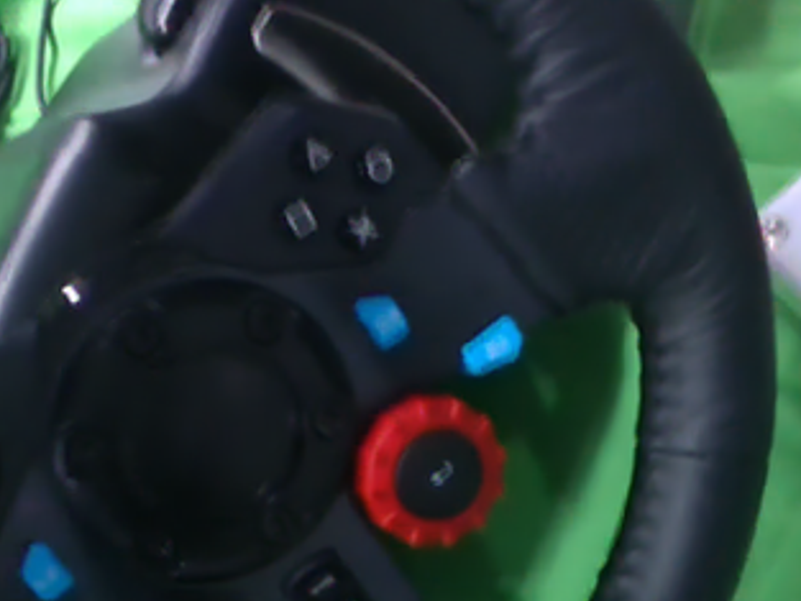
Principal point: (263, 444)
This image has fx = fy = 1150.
> Along the camera axes (x right, y down, z forward), how far is the red dial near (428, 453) from the camera in each direction? Give signed values in meters.
(0.039, 0.002, 0.272)
